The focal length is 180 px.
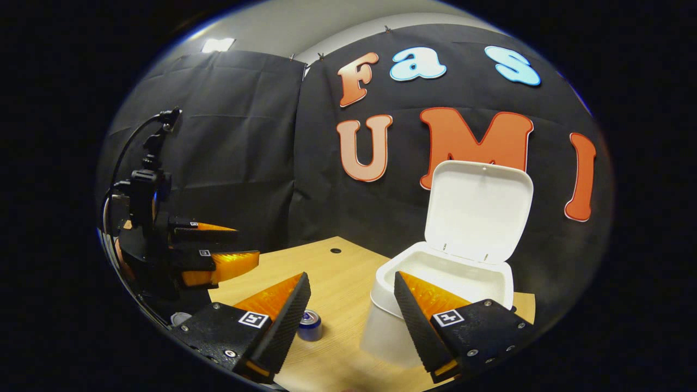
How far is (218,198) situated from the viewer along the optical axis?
0.732 metres

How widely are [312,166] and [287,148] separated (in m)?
0.218

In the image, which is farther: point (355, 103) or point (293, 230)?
point (293, 230)

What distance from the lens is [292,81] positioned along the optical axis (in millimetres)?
796

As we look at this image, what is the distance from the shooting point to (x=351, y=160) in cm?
73.6

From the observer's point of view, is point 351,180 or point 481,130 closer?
point 481,130

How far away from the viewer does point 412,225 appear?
22.90 inches

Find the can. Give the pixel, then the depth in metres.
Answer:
(311, 324), 0.264 metres

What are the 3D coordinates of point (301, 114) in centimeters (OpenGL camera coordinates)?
(-26.6, 54.2, -82.9)

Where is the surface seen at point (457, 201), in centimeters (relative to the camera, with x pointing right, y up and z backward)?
(18.5, -0.2, -26.0)

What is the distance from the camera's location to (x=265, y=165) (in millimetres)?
845

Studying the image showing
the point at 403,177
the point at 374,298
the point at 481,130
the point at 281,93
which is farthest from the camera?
the point at 281,93

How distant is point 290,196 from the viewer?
94.3 cm

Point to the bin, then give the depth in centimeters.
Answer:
(444, 271), 26.6 centimeters

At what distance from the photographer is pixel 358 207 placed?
29.99 inches

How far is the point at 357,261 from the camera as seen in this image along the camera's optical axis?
2.202 ft

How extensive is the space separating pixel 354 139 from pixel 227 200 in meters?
0.729

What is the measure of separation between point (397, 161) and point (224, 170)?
83.0 cm

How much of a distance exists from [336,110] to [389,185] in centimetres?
51.1
